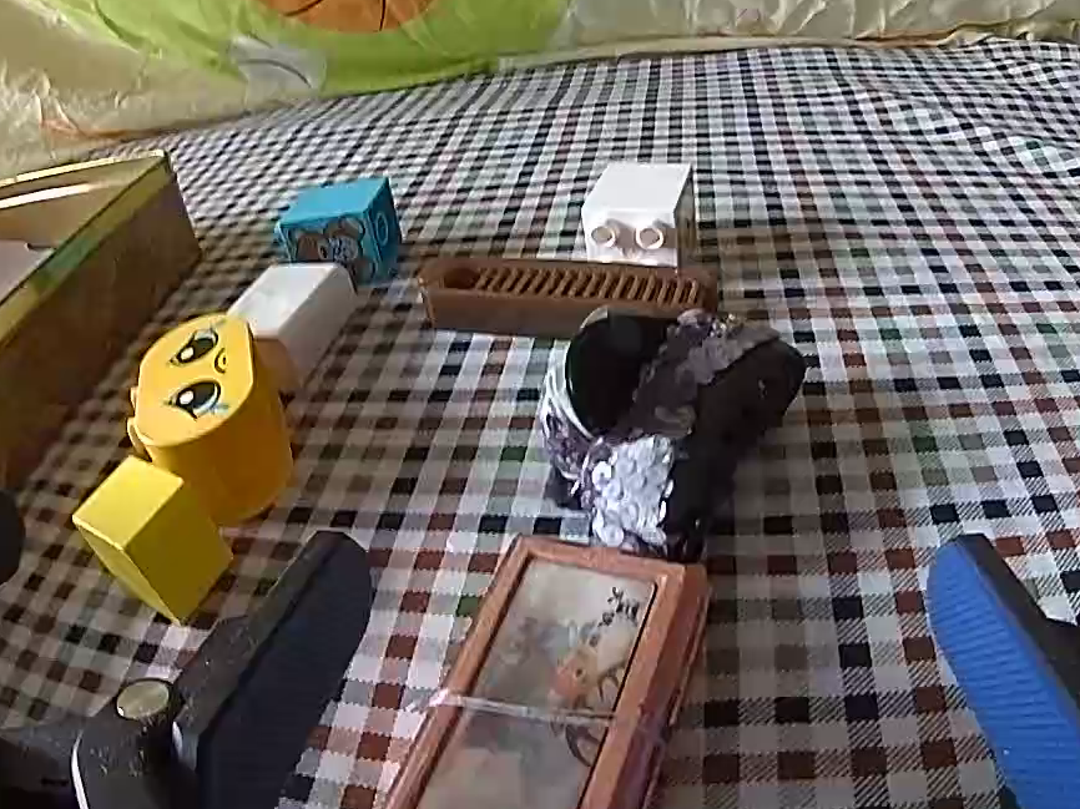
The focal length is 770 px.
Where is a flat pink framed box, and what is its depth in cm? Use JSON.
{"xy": [550, 717], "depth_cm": 12.0}
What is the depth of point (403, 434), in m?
0.209
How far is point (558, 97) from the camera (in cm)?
43.7
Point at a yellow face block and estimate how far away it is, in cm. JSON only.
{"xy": [211, 411], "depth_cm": 17.3}
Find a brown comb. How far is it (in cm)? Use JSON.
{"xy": [569, 293], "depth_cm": 23.7}
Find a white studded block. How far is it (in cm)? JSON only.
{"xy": [637, 215], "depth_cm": 24.6}
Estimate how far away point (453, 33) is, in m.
0.453
